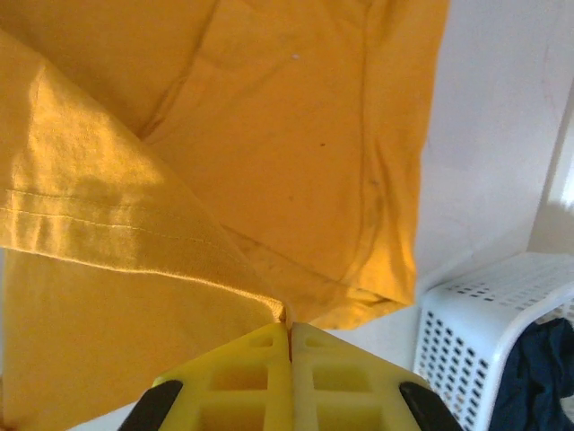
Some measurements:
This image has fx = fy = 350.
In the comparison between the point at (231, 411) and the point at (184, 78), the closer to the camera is the point at (231, 411).
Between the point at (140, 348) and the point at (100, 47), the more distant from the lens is the point at (140, 348).
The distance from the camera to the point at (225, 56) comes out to 20 centimeters.
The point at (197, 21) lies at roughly 19 centimeters from the camera.
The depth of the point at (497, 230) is 41 centimeters.
